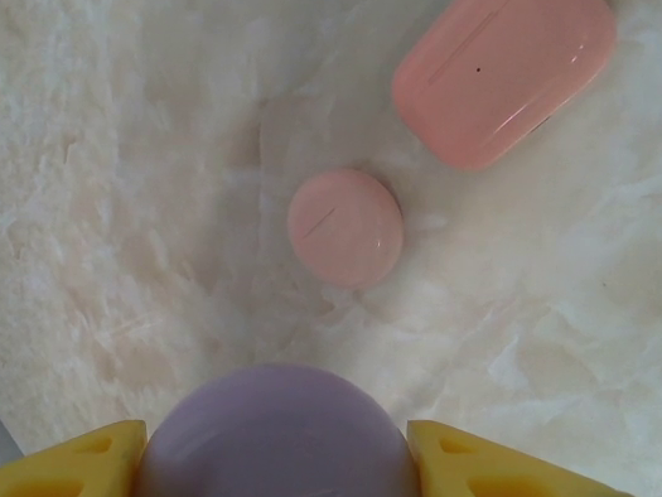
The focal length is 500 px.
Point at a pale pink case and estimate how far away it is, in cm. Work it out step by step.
Pixel: (523, 38)
Opposite edges: (450, 7), (554, 110)
Size in the image = √((554 - 450)² + (110 - 7)²) = 146 px
True size ≈ 4.2 cm
Distance = focal length × true size / size in the image = 500 × 4.2 / 146 = 14.4 cm
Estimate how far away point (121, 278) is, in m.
0.349
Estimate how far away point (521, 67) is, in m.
0.135
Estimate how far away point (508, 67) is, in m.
0.137
